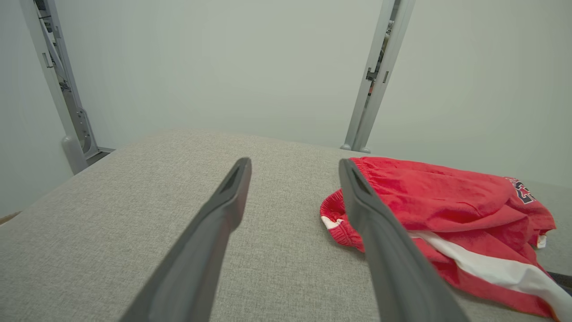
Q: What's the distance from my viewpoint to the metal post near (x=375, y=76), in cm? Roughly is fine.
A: 66
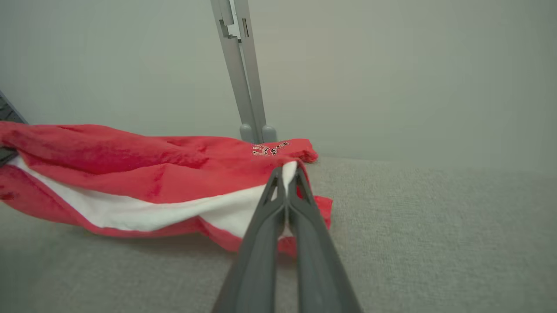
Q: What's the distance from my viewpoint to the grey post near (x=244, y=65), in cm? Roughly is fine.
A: 51
